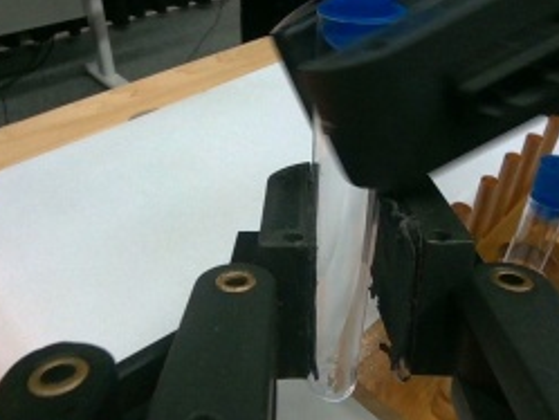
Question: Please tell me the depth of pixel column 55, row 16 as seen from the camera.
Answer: 1603 millimetres.

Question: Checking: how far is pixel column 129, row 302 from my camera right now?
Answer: 275 millimetres.

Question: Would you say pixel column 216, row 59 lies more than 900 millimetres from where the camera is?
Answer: Nope.

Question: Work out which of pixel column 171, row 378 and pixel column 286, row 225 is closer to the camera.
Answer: Pixel column 171, row 378.

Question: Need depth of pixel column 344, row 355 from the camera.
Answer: 100 millimetres.

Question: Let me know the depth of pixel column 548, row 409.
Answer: 49 millimetres.

